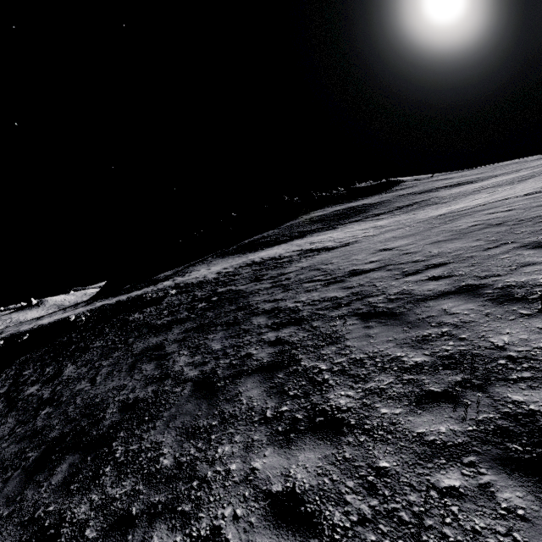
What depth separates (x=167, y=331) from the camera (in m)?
13.7

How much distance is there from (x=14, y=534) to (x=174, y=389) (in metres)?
3.18

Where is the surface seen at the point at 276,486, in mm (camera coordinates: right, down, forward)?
(60, 2344, 2947)

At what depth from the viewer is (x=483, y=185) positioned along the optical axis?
30.8 metres

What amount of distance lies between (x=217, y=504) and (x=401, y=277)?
6.69 m

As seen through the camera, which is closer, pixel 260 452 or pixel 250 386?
pixel 260 452

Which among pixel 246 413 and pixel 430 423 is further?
pixel 246 413

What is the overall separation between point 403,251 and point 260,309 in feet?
19.6

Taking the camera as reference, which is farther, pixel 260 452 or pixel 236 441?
pixel 236 441

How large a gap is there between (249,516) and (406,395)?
2.23 meters

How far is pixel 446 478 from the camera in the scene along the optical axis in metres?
2.34

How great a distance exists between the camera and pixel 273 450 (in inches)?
136

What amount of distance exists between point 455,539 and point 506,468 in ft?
2.42

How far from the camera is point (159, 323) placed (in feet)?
53.6

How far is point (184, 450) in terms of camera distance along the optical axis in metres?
4.27

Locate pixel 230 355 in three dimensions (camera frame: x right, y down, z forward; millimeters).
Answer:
(-1071, 2243, 7215)

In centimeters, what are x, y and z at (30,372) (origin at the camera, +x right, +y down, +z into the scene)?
(-1563, 659, 1764)

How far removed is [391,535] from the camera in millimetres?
2113

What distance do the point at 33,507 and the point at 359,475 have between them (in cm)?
568

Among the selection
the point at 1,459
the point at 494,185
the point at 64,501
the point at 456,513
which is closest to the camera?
the point at 456,513

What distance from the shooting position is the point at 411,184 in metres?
71.8

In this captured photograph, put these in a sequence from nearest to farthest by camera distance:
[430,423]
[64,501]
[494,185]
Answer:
[430,423]
[64,501]
[494,185]

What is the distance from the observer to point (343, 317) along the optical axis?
6539 mm
